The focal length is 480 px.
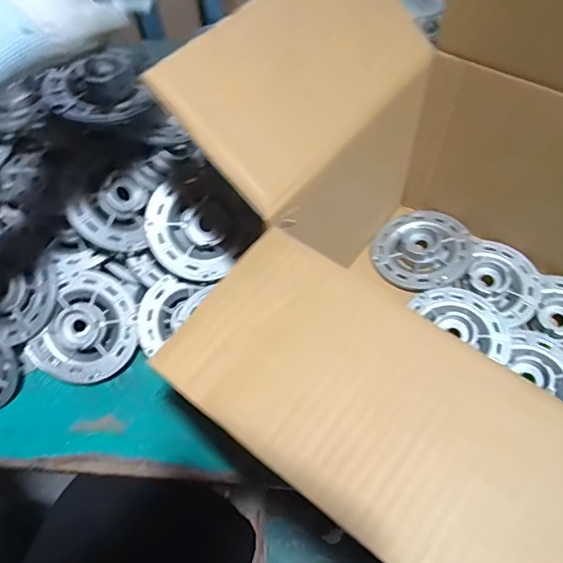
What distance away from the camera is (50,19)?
254mm

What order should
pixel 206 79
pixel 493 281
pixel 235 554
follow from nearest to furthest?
pixel 206 79
pixel 493 281
pixel 235 554

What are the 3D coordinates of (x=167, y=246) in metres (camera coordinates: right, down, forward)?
(-0.113, -0.035, 0.475)

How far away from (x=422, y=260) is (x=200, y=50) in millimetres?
326

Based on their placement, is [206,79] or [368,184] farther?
[368,184]

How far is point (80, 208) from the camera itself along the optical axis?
1.478 feet

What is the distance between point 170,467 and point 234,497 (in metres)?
0.38

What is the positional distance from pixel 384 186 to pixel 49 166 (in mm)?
352

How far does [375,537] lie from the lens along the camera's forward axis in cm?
23.4

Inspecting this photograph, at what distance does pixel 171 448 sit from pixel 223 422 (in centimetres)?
22.8

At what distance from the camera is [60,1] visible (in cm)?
25.7

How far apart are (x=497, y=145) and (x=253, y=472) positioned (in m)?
0.62

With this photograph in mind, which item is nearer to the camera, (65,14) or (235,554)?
(65,14)

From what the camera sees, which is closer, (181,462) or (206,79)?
(206,79)

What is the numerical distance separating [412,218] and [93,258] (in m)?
0.37

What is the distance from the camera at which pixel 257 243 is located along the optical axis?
0.33 metres

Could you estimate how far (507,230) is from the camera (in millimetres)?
562

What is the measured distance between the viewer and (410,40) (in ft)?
1.37

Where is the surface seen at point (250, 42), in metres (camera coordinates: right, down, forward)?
(-0.024, -0.182, 0.366)

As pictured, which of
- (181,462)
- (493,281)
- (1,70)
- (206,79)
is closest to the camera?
(1,70)

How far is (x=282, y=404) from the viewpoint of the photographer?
0.896 feet

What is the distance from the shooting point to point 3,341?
47.2cm

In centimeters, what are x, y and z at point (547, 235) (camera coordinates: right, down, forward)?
(29.8, -5.2, 53.6)
